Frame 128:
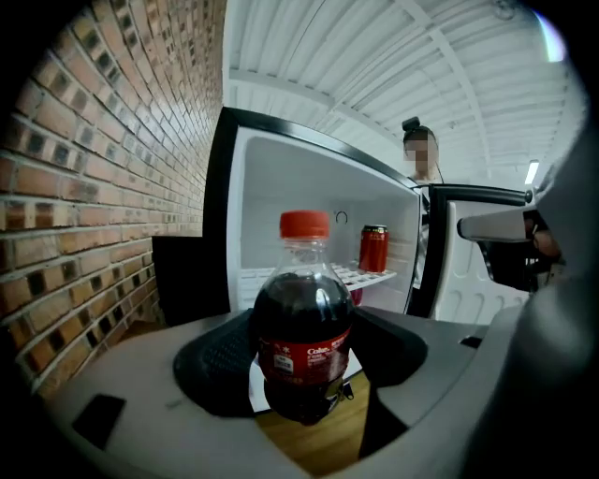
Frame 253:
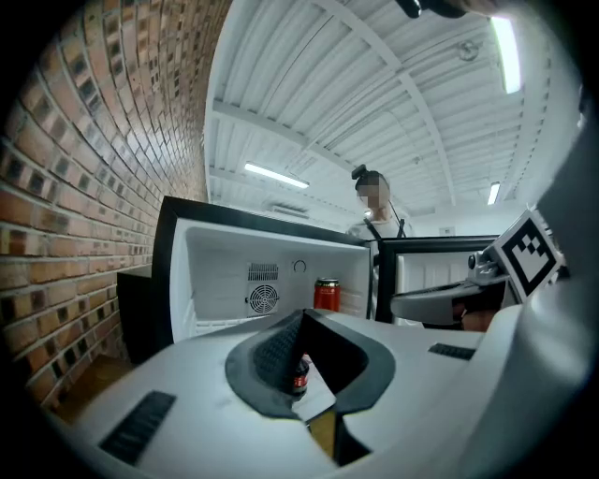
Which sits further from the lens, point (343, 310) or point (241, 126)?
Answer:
point (241, 126)
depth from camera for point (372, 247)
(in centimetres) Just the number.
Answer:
32.9
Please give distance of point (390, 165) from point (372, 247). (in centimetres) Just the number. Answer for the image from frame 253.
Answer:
242.7
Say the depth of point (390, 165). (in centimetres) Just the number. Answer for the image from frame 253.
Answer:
196.1
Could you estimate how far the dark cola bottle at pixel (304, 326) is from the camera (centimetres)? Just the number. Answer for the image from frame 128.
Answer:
7.5
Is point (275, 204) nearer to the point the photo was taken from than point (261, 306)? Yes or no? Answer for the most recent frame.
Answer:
No.
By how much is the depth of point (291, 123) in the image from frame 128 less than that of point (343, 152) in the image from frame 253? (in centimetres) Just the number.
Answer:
173.8
